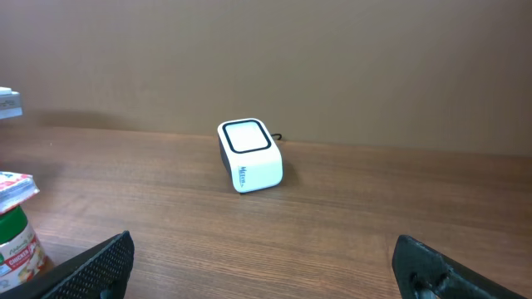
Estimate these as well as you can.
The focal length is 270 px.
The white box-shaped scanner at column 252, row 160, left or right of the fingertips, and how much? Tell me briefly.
Best guess: 2.0 cm left.
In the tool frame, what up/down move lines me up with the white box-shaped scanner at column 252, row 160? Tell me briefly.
Go 12.8 cm down.
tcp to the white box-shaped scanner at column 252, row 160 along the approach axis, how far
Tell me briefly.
31.9 cm ahead.
